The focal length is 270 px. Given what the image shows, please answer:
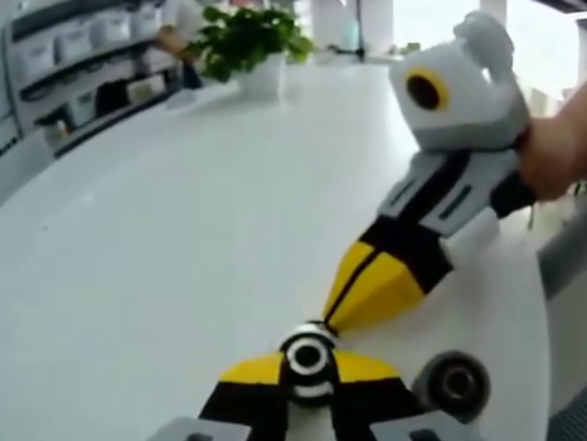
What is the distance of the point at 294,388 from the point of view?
0.107 metres

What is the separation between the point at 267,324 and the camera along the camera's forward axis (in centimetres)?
15.8

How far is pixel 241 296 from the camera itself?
0.177 m

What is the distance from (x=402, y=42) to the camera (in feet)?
12.342

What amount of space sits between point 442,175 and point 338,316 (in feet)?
0.321

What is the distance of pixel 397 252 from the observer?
0.409 ft

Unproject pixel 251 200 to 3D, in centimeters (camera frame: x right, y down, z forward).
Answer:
(-4.3, -2.0, 27.3)

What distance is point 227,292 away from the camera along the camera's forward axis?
18.1 centimetres

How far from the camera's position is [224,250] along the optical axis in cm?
21.7

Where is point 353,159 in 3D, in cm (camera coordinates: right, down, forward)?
(7.6, -7.8, 33.0)

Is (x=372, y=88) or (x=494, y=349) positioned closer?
(x=494, y=349)

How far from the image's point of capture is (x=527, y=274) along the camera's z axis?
157mm

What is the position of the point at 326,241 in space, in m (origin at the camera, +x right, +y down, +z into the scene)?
(0.027, 0.017, 0.214)

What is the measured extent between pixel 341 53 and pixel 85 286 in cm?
202.6

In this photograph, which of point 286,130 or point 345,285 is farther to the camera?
point 286,130

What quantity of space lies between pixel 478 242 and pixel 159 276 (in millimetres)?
220

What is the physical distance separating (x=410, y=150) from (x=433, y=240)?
10.82 inches

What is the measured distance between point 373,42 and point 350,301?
5.283 metres

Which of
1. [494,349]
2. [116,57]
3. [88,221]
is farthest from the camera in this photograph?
[116,57]

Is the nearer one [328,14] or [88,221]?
[88,221]

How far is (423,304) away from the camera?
15.6cm

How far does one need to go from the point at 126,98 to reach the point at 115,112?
6.35 inches

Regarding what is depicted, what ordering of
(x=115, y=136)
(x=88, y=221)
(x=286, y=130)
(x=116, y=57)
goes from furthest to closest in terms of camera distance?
(x=116, y=57) > (x=115, y=136) > (x=286, y=130) > (x=88, y=221)
